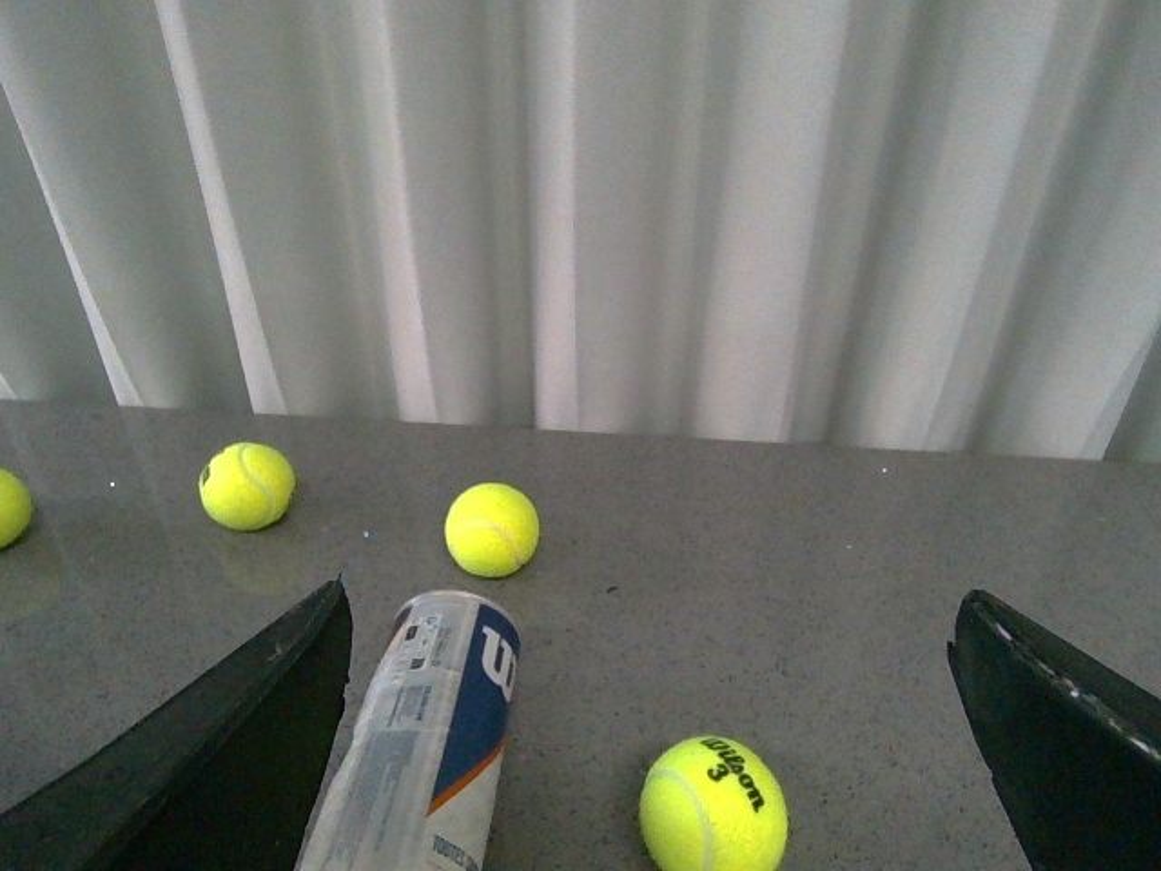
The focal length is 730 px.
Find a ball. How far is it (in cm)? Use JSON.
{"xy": [712, 797], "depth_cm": 31.6}
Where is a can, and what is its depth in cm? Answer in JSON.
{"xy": [409, 802], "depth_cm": 28.3}
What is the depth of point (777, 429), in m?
0.720
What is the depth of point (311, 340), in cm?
71.3
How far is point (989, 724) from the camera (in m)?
0.091
